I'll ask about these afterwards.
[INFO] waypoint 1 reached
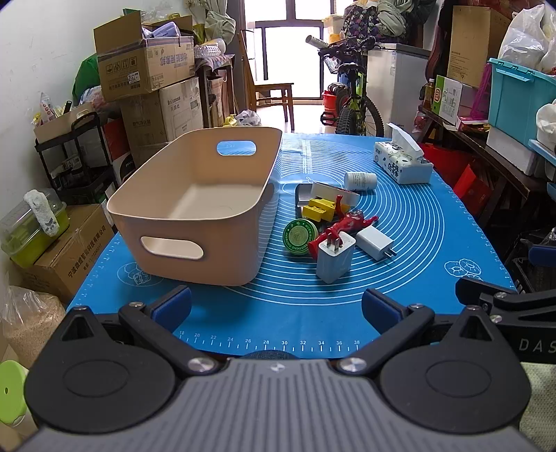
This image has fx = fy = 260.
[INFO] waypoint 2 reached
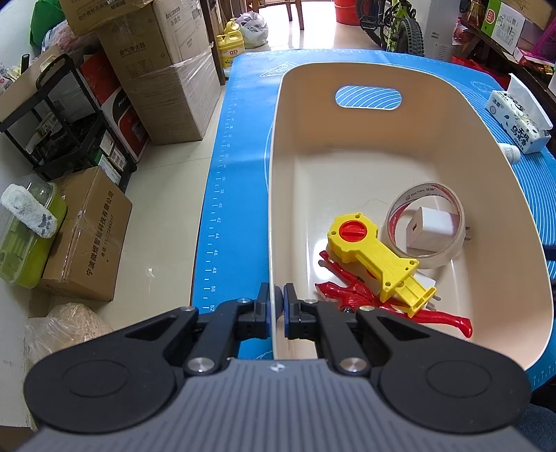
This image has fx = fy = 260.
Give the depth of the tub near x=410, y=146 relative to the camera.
30.6cm.
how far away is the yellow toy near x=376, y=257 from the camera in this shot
21.3cm.
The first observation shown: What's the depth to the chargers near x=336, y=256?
30.2cm.
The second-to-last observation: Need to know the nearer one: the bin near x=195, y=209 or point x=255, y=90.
The bin near x=195, y=209.
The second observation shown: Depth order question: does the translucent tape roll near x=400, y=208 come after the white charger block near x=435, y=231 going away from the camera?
Yes.
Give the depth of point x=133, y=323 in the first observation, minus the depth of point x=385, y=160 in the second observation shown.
-23.7cm.
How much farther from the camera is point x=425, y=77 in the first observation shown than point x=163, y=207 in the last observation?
30.0cm.
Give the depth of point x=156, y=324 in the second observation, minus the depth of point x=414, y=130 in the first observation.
-133.4cm.
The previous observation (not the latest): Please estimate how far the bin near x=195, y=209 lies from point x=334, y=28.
283.8cm.
